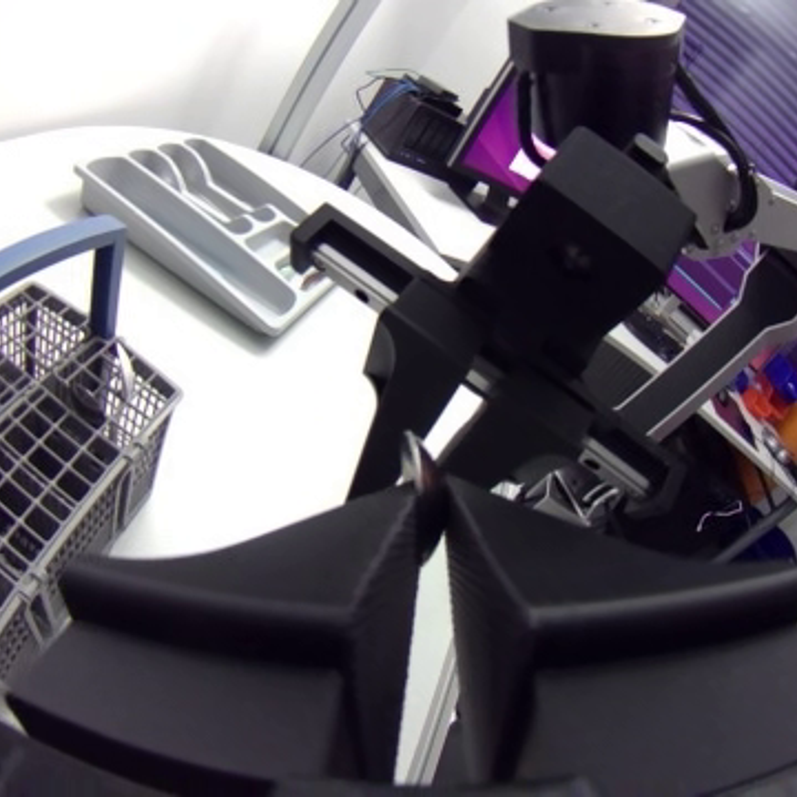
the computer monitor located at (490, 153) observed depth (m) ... 1.28
